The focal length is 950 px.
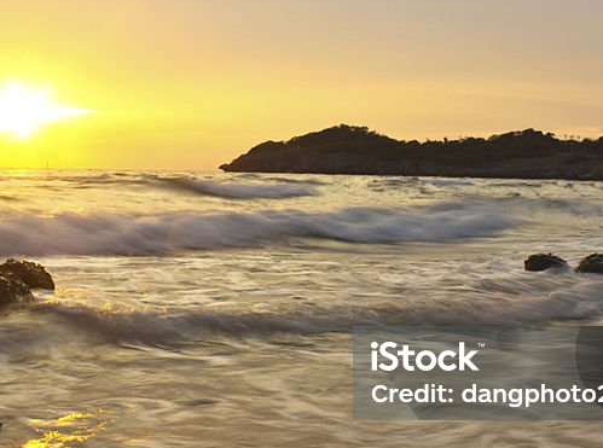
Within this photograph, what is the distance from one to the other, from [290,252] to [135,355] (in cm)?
1126

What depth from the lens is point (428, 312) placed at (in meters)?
10.1

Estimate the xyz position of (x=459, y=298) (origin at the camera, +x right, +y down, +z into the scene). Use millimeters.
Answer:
(1763, 841, 10780)

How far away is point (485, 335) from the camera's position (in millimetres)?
9196

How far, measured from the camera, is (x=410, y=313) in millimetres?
9941

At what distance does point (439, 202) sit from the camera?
3499cm

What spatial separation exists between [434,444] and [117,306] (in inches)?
191

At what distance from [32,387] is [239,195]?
30.8m

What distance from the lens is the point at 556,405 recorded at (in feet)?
20.9

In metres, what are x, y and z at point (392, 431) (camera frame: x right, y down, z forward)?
(0.52, 1.20, 5.53)

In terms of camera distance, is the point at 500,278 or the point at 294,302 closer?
the point at 294,302

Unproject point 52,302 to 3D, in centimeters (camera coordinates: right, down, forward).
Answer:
(-242, 77, 908)

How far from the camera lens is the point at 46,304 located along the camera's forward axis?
895 centimetres

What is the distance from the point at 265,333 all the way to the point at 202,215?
14670 mm

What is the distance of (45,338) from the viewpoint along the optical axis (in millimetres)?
7920

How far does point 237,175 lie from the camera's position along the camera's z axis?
54957 mm

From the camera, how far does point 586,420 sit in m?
5.96

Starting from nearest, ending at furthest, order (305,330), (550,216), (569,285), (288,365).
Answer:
(288,365), (305,330), (569,285), (550,216)

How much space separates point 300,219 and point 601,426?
65.0 ft

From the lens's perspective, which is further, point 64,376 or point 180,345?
point 180,345

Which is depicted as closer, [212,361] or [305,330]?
[212,361]

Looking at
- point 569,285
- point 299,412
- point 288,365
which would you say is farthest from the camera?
point 569,285

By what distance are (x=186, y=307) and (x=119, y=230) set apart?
418 inches
